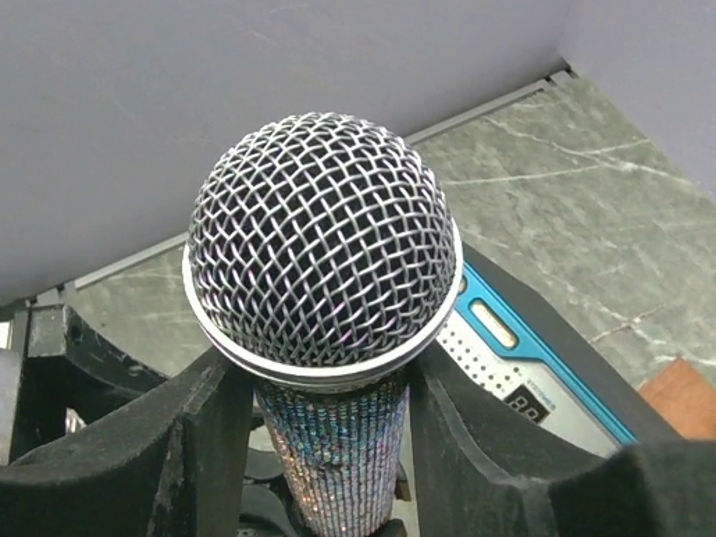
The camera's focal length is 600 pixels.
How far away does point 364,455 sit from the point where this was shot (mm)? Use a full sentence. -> From the viewpoint of this photo, point 364,455 is 145 millimetres away.
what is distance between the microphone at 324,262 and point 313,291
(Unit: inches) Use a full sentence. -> From the microphone at 324,262 to point 313,291 it is 0.2 inches.
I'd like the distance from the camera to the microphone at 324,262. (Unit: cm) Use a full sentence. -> From the lens, the microphone at 324,262 is about 10.1 centimetres away.
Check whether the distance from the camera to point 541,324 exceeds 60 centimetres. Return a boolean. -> False
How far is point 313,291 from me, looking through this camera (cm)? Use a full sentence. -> In camera coordinates, point 313,291 has a depth of 10.1 centimetres.
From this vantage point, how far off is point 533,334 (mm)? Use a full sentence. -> The distance from the camera to point 533,334 is 253 millimetres.
